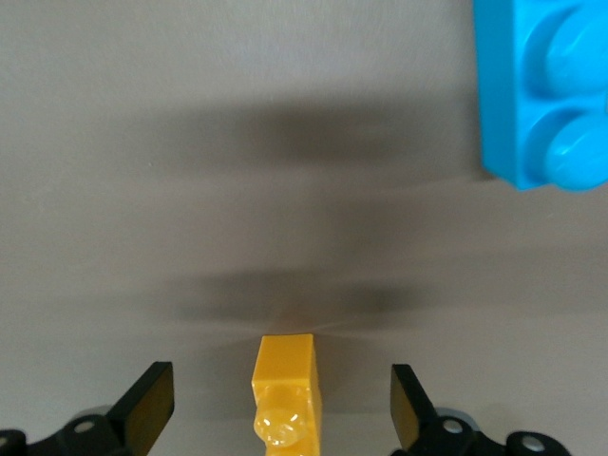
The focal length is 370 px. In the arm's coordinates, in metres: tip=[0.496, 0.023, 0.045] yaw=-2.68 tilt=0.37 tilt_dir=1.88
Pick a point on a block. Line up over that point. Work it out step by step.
Block: pixel (541, 47)
Going straight down, the gripper lands at: (293, 299)
Offset right in the image ≈ 0.086 m
Offset up in the image ≈ 0.128 m
Image right, in the arm's axes = (cos(yaw), sin(yaw)) = (cos(-2.68), sin(-2.68)) = (-0.895, -0.445)
Image up, in the arm's axes = (-sin(yaw), cos(yaw)) = (0.445, -0.895)
Move = offset right * image right + offset up * image up = 0.086 * (-0.895, -0.445) + 0.128 * (0.445, -0.895) = (-0.020, -0.153) m
Target = tip + move = (0.496, 0.023) + (-0.020, -0.153) = (0.476, -0.130) m
Length of the move = sqrt((-0.020)^2 + (-0.153)^2) = 0.154 m
Lined up to begin with (within 0.02 m)? 0.154 >= 0.02, so no
